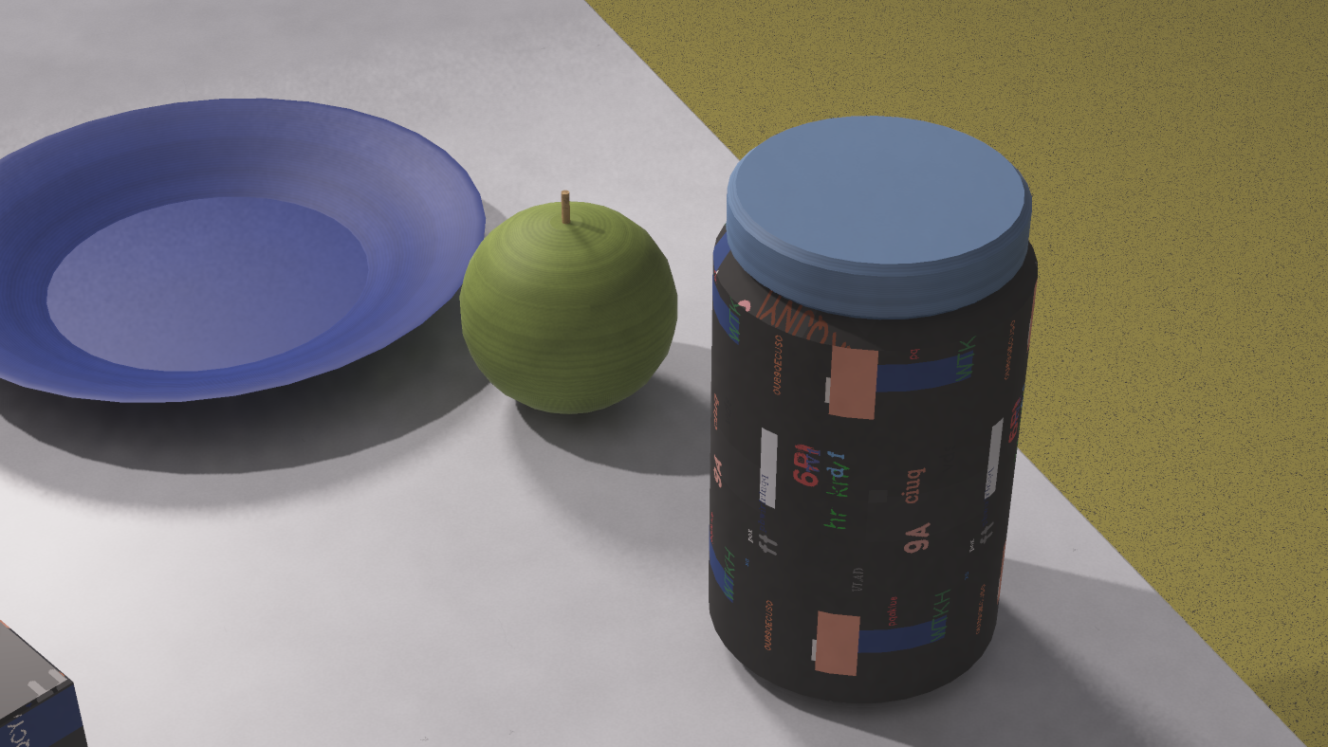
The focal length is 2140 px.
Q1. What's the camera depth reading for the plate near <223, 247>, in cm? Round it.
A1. 73 cm

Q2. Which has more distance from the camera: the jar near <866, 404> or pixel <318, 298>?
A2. Pixel <318, 298>

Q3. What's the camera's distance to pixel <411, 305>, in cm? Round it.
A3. 68 cm

